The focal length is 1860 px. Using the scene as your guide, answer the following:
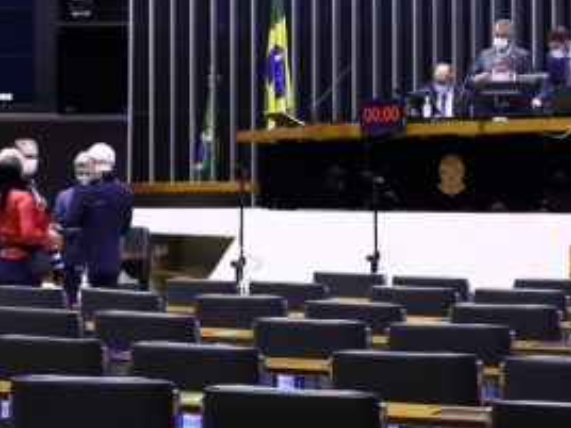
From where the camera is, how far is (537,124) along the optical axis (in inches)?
488

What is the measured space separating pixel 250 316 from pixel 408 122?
530cm

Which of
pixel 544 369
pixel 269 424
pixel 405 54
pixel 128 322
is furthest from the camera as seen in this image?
pixel 405 54

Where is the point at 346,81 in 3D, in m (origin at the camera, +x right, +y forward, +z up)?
(0.62, 18.98, 1.35)

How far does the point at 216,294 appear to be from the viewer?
8314 mm

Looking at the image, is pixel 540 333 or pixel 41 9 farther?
pixel 41 9

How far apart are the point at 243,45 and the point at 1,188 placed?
31.3 feet

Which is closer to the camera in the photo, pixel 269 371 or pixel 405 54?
pixel 269 371

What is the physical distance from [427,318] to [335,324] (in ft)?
5.54

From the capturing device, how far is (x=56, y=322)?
23.0 feet

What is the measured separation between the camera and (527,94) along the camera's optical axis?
42.0 feet

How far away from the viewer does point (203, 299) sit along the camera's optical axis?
816 centimetres

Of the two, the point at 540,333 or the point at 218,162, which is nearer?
the point at 540,333

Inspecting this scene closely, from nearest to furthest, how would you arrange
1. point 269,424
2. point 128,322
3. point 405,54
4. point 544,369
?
point 269,424 → point 544,369 → point 128,322 → point 405,54

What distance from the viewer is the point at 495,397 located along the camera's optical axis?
5690mm

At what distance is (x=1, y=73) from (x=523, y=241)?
784cm

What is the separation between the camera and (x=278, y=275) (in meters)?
13.0

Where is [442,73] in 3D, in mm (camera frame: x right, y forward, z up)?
(1164, 13832, 1045)

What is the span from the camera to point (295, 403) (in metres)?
4.36

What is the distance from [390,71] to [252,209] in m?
5.06

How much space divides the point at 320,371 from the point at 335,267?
703cm

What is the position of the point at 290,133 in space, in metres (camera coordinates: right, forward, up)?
(0.04, 13.82, 0.60)

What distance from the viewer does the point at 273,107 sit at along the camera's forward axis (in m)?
16.3
